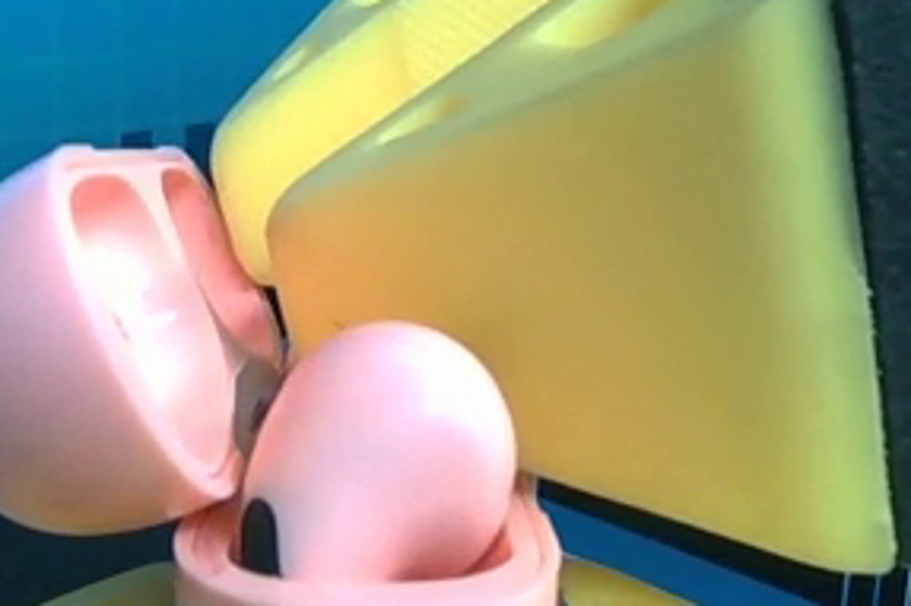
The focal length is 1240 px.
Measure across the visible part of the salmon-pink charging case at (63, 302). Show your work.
True size ≈ 2.1 cm
Endpoints: (4, 183), (171, 518)
Size in pixels = √((171 - 4)² + (518 - 183)²) = 374 px
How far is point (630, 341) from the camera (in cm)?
7.1
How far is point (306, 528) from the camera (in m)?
0.065
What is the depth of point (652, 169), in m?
0.067
